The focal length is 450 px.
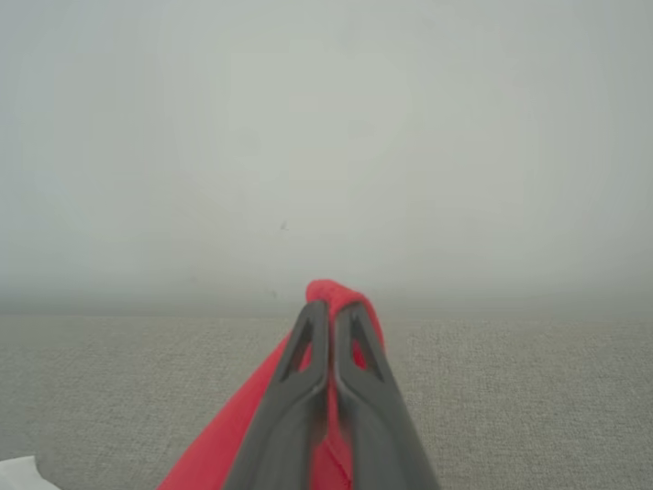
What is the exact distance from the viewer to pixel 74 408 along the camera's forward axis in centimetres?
32.4

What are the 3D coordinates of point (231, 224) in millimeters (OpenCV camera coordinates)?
(-94, -20, 450)

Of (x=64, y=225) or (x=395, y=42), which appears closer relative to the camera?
(x=395, y=42)

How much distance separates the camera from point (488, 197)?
1.331 ft

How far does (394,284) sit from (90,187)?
31.6cm

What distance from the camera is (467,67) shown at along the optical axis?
0.346m

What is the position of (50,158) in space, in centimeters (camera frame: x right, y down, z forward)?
(-25.6, -8.0, 42.7)

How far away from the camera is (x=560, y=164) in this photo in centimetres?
38.1

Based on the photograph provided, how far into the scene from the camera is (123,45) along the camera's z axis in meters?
0.363

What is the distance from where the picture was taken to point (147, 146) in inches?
16.19

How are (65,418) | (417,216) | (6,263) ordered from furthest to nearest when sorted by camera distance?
(6,263) > (417,216) > (65,418)

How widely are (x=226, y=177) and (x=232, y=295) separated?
145 mm

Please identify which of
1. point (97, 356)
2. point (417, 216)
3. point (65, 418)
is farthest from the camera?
point (417, 216)

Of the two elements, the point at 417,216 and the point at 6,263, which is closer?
the point at 417,216

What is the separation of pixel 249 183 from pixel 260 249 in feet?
0.245

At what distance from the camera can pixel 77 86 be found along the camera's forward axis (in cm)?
38.6

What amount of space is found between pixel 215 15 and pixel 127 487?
1.082 feet

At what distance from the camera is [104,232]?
1.543 feet

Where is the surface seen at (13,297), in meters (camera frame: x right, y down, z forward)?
(-0.371, 0.063, 0.538)

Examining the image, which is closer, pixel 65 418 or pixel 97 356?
pixel 65 418

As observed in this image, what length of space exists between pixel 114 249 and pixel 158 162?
124mm

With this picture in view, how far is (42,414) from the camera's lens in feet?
1.057

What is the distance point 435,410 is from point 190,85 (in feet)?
1.033
